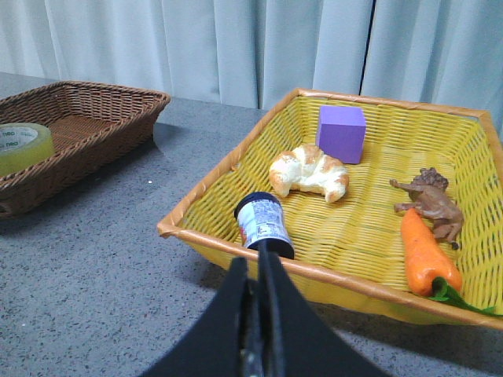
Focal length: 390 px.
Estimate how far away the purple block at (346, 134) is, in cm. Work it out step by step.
True size ≈ 6.2 cm
Edges: (317, 131), (364, 136)
Size in pixels = sqrt((364 - 317)^2 + (136 - 131)^2) = 47 px
Distance = focal length * true size / size in pixels = 390 * 6.2 / 47 = 51.4 cm
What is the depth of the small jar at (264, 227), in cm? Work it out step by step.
True size ≈ 4.1 cm
Edges: (241, 235), (283, 222)
Size in pixels = sqrt((283 - 241)^2 + (235 - 222)^2) = 44 px
Distance = focal length * true size / size in pixels = 390 * 4.1 / 44 = 36.3 cm
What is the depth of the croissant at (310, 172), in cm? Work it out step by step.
True size ≈ 9.5 cm
Edges: (269, 167), (348, 177)
Size in pixels = sqrt((348 - 269)^2 + (177 - 167)^2) = 80 px
Distance = focal length * true size / size in pixels = 390 * 9.5 / 80 = 46.3 cm
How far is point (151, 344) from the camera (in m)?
0.304
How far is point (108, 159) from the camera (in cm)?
55.1
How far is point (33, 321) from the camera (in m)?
0.321
